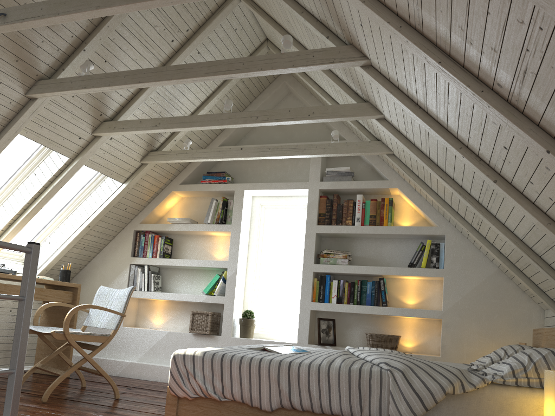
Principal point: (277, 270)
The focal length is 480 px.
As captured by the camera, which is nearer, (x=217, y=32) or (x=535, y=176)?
(x=535, y=176)

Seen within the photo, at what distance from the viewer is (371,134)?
11.5 feet

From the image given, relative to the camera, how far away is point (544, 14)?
106 cm

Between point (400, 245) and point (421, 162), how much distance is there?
131 centimetres

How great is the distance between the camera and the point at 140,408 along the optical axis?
303 cm

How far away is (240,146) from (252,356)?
2.71 metres

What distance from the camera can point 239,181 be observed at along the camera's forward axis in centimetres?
456

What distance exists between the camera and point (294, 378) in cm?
203

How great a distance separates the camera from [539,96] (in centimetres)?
133

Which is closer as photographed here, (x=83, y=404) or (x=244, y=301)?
(x=83, y=404)

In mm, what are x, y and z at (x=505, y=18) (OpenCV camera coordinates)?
(567, -626, 1186)

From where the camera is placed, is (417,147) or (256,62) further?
(417,147)

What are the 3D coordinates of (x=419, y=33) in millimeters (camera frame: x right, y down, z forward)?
(481, -802, 1619)

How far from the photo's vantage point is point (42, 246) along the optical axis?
14.3 ft

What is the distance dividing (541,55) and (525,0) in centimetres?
16

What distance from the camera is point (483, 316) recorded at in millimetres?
3541

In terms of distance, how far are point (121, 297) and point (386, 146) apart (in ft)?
7.19

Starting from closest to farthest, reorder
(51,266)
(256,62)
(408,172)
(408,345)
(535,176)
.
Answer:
(535,176) → (256,62) → (408,172) → (408,345) → (51,266)

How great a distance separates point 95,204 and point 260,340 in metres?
1.88

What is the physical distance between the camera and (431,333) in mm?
3835

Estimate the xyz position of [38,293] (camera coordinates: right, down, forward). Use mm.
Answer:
(-1909, 191, 3810)

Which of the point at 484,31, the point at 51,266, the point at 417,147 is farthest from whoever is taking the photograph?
the point at 51,266

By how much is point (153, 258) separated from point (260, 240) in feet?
3.41
